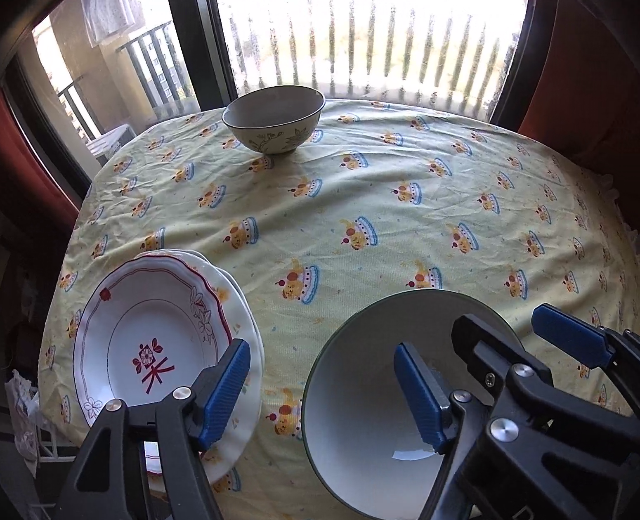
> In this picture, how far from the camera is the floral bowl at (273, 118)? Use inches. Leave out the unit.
12.1
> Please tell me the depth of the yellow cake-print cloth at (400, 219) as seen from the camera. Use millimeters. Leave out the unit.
259
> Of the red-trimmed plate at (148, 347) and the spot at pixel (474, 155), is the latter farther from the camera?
Yes
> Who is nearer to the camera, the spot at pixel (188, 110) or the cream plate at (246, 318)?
cream plate at (246, 318)
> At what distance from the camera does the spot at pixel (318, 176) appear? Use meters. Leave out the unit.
0.291
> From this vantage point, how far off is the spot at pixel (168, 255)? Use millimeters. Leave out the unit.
185
